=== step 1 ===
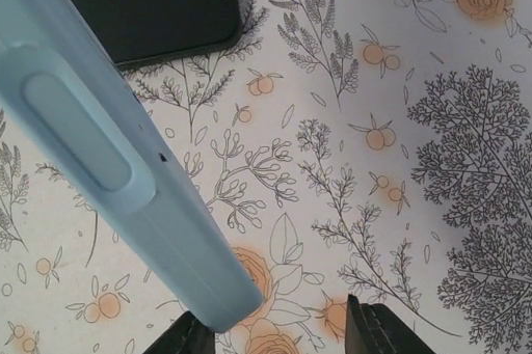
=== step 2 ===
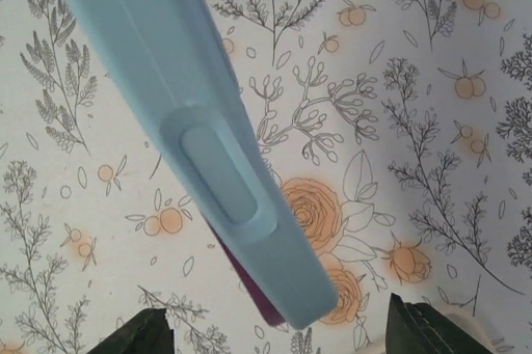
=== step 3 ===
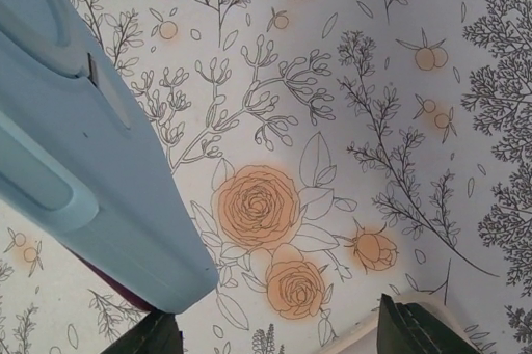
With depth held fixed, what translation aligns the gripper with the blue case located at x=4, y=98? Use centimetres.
left 4 cm / up 6 cm
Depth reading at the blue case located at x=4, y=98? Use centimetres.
~6 cm
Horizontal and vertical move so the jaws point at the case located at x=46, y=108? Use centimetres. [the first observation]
left 3 cm / up 5 cm
